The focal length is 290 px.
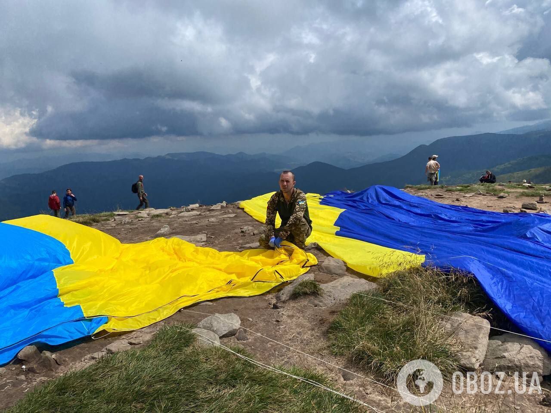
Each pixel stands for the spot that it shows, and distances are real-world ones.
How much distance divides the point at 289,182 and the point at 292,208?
70cm

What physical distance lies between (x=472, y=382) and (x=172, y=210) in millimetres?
14424

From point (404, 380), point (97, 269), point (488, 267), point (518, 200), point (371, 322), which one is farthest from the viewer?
point (518, 200)

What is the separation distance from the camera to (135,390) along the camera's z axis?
8.82 ft

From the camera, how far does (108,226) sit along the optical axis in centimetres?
1205

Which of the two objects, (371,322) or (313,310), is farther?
(313,310)

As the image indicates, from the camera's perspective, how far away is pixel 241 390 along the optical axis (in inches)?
110

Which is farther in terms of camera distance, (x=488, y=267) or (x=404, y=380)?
(x=488, y=267)

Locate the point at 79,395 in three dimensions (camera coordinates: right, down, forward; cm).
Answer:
(-179, 172, 268)

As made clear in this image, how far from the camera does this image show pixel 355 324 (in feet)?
12.9

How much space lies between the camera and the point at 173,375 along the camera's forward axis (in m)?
2.92

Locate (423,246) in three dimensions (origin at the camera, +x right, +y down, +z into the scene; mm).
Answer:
(3300, 886, 6523)

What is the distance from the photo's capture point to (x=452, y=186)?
59.3 ft

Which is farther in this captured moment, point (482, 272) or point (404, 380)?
point (482, 272)

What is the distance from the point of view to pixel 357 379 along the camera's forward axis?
3.23 m

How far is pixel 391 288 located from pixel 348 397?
2159 mm

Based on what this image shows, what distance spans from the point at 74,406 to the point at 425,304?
13.3 ft

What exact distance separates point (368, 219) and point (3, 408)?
27.8 ft

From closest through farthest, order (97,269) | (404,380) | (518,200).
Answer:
(404,380) → (97,269) → (518,200)

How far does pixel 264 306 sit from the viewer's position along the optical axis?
16.6 feet

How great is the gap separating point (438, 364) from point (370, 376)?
75cm

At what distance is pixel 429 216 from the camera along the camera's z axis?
382 inches

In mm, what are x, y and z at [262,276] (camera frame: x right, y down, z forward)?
(-249, 1369, 5738)
